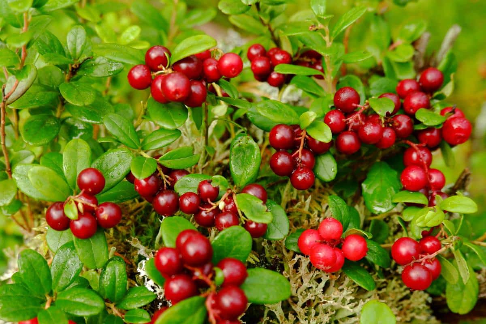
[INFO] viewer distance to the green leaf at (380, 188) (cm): 20.6
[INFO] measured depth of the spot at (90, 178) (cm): 16.9
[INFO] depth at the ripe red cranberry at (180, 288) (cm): 14.9
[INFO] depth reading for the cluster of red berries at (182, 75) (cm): 17.1
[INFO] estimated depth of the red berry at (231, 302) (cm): 14.6
